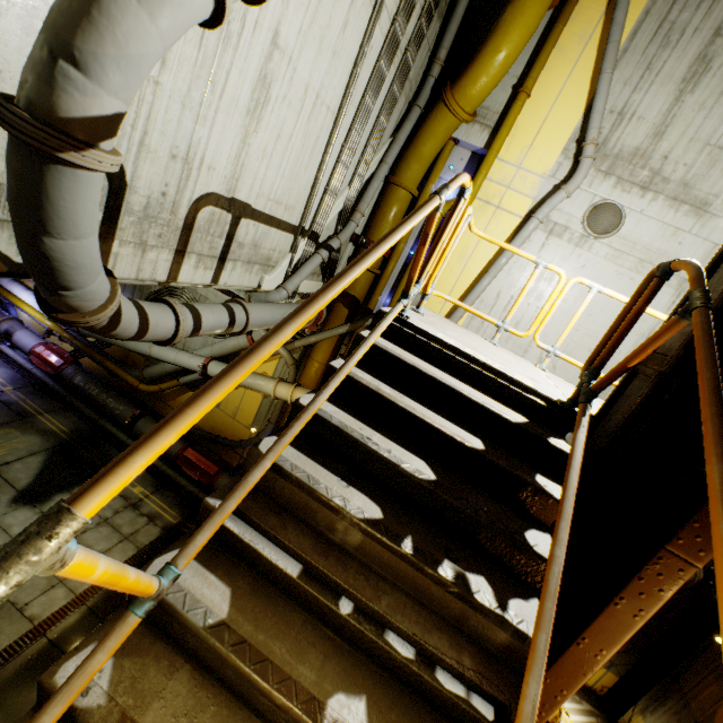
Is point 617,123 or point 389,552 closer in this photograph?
point 389,552

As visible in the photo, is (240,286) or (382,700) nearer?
(382,700)

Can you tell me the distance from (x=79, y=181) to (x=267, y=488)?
7.84 ft

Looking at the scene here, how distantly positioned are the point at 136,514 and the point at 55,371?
21.6ft

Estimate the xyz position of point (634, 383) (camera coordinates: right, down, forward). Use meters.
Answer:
(2.40, 0.19, 3.18)

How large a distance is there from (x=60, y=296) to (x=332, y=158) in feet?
18.2

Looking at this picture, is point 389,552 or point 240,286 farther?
point 240,286

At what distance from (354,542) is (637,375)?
2.85 metres

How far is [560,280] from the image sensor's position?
500cm

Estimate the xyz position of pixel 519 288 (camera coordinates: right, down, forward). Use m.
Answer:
(3.83, -1.77, 8.80)

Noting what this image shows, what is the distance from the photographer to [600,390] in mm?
2732

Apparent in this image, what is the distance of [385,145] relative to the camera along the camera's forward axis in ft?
27.9

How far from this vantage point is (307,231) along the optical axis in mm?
7477

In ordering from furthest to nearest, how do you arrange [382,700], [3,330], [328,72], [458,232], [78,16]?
1. [3,330]
2. [328,72]
3. [458,232]
4. [78,16]
5. [382,700]

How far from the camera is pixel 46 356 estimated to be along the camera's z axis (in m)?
12.7

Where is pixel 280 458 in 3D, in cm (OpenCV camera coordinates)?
(-52, 63, 235)

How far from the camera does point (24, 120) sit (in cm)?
209

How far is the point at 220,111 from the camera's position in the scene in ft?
14.3

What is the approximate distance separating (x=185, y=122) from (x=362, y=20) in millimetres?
3755

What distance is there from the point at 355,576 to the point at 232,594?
67cm

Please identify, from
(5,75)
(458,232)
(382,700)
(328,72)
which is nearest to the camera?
(382,700)

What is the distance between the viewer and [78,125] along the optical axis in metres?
2.23

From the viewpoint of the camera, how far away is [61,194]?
7.84 feet
